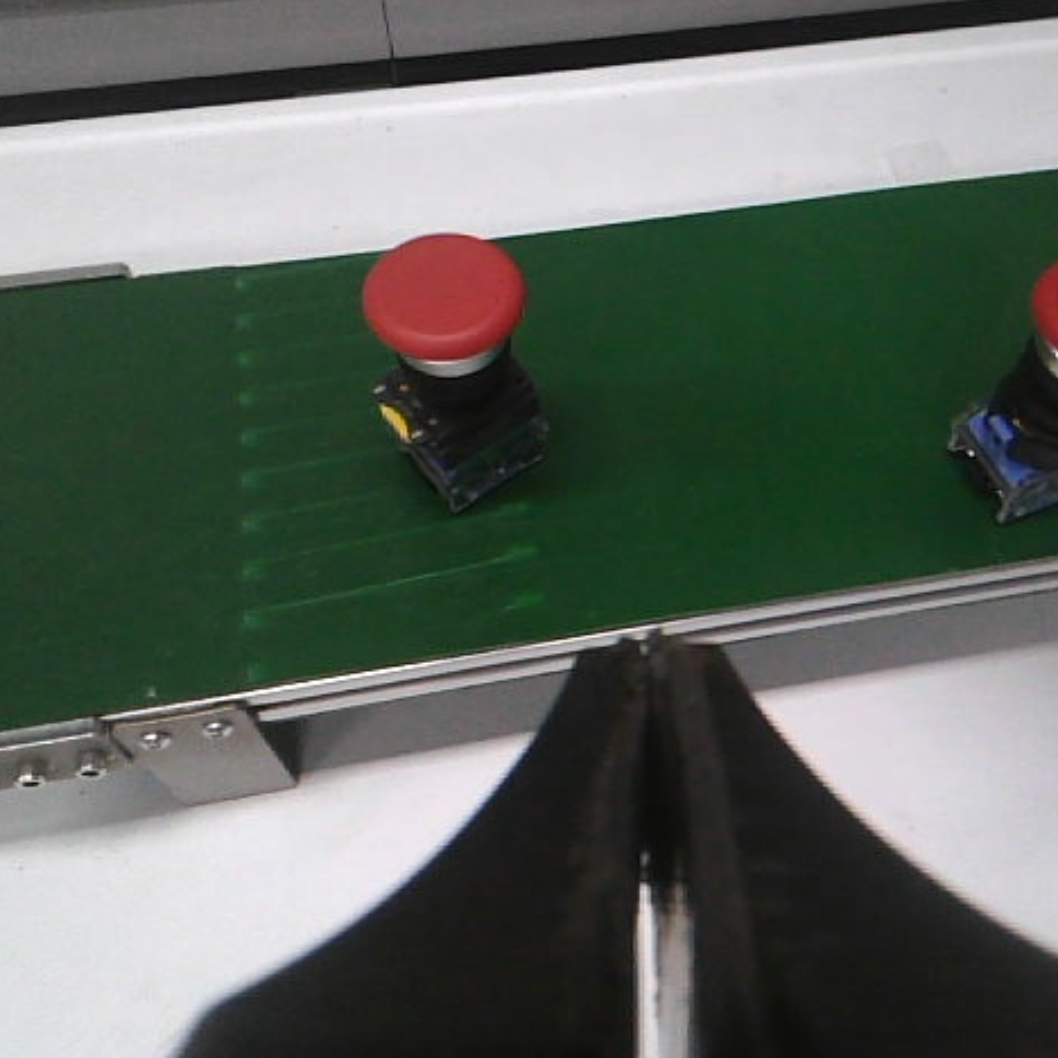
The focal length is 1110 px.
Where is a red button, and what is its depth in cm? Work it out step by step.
Pixel: (446, 295)
Edge pixels: (362, 297), (523, 297)
Span in pixels = 523 − 362 = 161 px
Physical span ≈ 3.7 cm
Depth = focal length × physical span / span in pixels = 1110 × 3.7 / 161 = 25.5 cm
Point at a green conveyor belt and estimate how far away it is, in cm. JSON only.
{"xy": [170, 505], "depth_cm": 31.3}
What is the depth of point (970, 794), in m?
0.351
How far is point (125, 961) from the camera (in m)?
0.314
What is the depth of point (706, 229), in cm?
38.0
